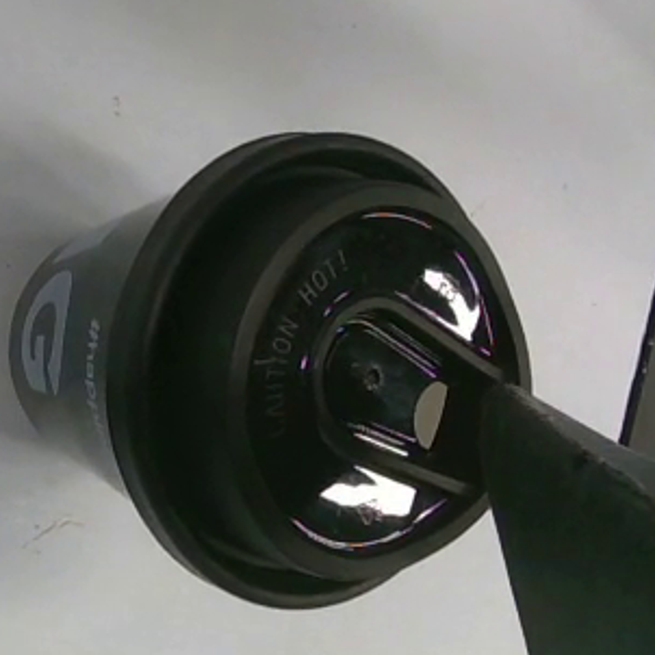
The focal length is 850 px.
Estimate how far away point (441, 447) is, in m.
0.158
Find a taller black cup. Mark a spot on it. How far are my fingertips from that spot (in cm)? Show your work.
Where the fingertips would meet: pixel (229, 406), depth ≈ 14.9 cm
Taller black cup: pixel (267, 352), depth ≈ 13.5 cm
Ahead = object depth - fingertip depth = 13.5 - 14.9 = -1.4 cm
Right of the fingertips ≈ 0.6 cm
Down from the fingertips ≈ -1.0 cm
Total distance = √(ahead² + right² + down²) = √((-1.4)² + 0.6² + (-1.0)²) = 1.8 cm
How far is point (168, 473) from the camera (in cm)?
13.9
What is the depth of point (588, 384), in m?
0.378
